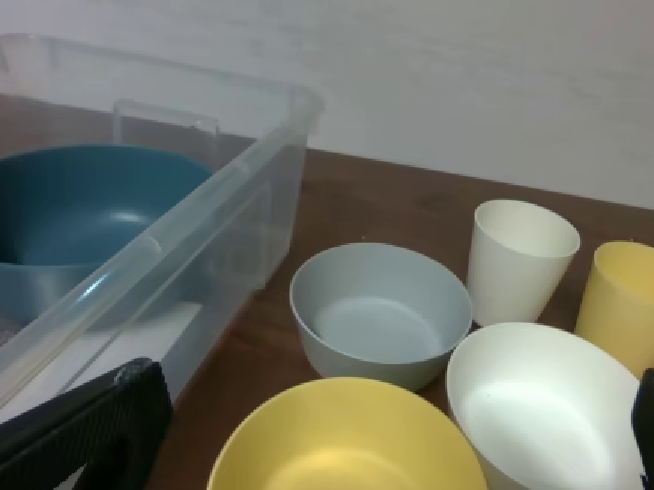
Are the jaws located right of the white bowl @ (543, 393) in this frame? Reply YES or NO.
NO
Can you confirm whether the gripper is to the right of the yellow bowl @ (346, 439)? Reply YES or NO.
YES
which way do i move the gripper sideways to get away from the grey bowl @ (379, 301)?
right
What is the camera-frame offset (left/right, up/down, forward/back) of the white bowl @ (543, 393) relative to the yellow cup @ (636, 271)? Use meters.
left by 0.079 metres, down by 0.076 metres and back by 0.035 metres
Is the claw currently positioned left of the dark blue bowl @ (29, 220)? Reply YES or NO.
NO
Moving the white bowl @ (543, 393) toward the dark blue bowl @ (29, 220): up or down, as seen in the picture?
up
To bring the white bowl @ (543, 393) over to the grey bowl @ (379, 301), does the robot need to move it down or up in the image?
up
